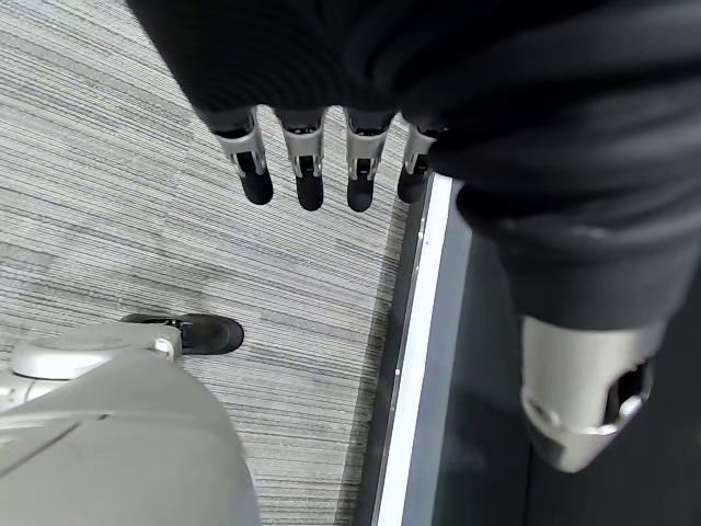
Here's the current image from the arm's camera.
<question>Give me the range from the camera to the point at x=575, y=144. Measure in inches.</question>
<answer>1.6</answer>
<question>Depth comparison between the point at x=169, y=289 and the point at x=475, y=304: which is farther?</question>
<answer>point at x=475, y=304</answer>
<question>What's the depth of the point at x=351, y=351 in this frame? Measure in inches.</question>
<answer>28.2</answer>
